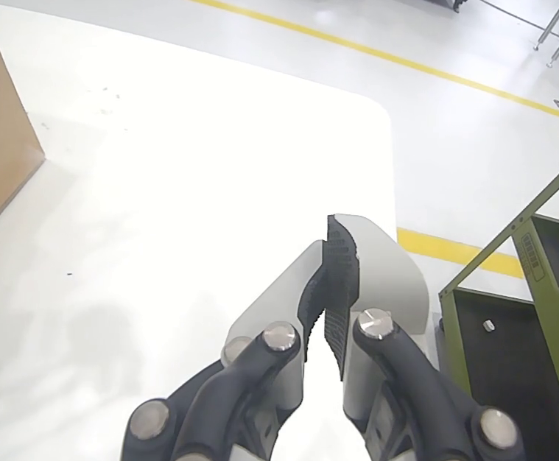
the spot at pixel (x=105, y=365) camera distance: 11 inches
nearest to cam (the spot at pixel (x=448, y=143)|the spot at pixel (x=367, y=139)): the spot at pixel (x=367, y=139)
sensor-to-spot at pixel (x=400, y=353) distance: 3 inches
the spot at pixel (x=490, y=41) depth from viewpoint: 103 inches
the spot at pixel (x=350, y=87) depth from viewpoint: 72 inches
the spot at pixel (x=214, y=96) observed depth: 20 inches
